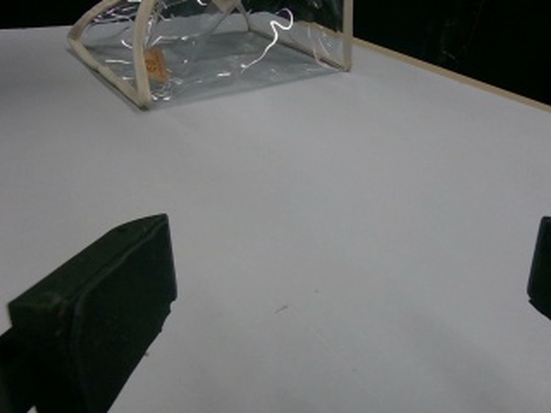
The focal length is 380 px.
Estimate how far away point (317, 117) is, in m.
0.34
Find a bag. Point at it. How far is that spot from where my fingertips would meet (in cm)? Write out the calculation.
Where the fingertips would meet: pixel (349, 228), depth ~ 11.2 cm
Bag: pixel (152, 59), depth ~ 34.4 cm
Forward = object depth - fingertip depth = 34.4 - 11.2 = 23.2 cm
Right of the fingertips ~ -16.3 cm
Down from the fingertips ~ -14.2 cm
Straight-line distance = sqrt(forward**2 + right**2 + down**2) = sqrt(23.2**2 + (-16.3)**2 + (-14.2)**2) = 31.7 cm
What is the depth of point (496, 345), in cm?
16.7
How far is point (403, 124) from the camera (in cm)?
35.0
